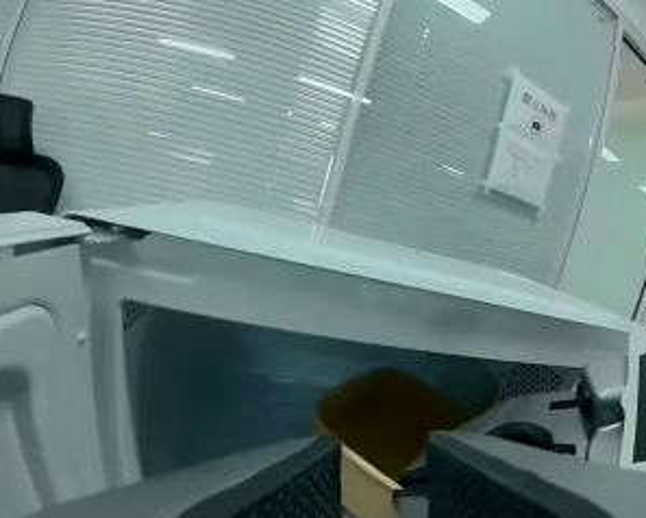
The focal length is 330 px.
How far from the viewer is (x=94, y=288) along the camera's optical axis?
127 mm

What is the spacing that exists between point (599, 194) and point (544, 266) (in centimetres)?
49.0

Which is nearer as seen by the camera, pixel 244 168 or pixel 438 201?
pixel 244 168

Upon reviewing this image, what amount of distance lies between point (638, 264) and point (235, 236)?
7.204 ft

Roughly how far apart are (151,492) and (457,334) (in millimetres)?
144

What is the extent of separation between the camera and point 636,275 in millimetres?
1378

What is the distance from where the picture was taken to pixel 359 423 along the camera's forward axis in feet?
0.93

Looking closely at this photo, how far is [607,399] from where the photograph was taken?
0.09m

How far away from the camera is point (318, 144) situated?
92.8 cm

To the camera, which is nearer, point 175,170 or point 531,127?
point 175,170

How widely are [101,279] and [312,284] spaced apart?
0.296 feet

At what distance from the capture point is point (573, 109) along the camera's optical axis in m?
1.05

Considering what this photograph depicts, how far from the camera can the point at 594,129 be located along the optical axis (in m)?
1.09

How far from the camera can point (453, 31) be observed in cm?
92.0

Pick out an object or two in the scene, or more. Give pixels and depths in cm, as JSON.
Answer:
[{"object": "posted notice", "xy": [525, 142], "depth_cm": 104.0}, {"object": "glazed partition", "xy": [272, 29], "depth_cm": 83.7}]

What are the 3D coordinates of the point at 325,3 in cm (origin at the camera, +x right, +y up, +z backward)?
(-1.9, 75.1, -84.2)

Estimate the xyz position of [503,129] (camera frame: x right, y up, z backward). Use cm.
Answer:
(62.5, 47.3, -101.5)
